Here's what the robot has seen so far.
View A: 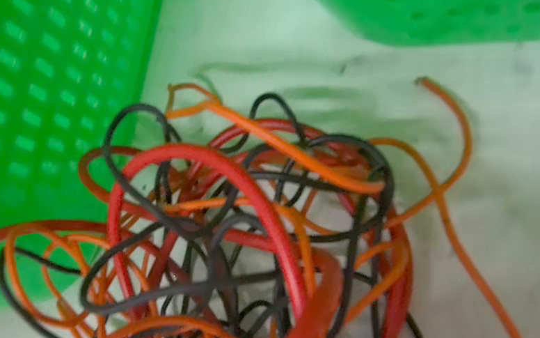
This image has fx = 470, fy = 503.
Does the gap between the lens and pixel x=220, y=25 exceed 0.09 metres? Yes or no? yes
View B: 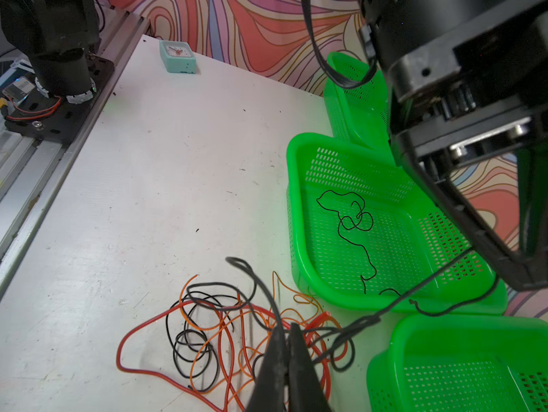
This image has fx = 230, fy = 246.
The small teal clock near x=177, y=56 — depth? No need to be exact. about 0.49 metres
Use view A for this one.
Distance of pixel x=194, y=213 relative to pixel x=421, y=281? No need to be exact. about 0.06 metres
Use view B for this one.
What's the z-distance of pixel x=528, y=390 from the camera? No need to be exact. about 0.36 metres
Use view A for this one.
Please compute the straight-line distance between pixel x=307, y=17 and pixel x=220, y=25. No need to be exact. about 0.04 metres
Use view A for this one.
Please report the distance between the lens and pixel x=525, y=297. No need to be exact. about 0.12 metres
